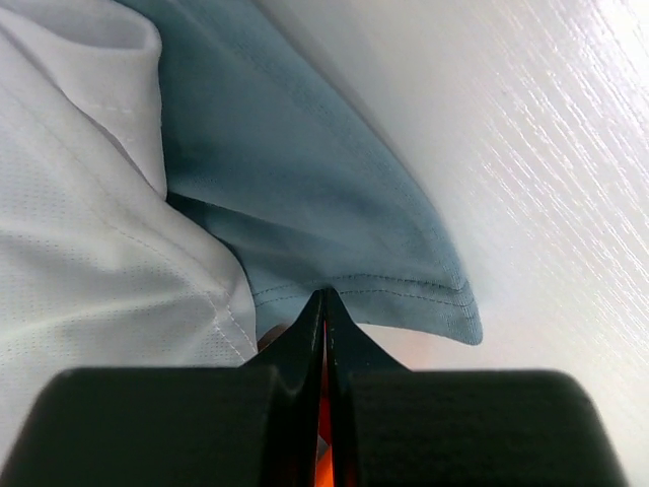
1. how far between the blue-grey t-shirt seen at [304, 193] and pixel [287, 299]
~5.4 cm
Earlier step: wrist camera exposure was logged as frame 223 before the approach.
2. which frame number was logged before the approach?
Frame 223
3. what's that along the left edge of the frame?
It's a pale grey or white piece of cloth with a fine mesh texture and stitched seams.
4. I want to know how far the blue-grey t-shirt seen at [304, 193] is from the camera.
~10.9 cm
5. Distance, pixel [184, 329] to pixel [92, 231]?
~4.5 cm
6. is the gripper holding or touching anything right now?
Nothing clearly held; tips are at the blue-grey cloth's hem
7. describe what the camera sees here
A black gripper at the bottom points at a blue-grey piece of fabric partly covered by a pale one, both lying on a white surface with a grain pattern.
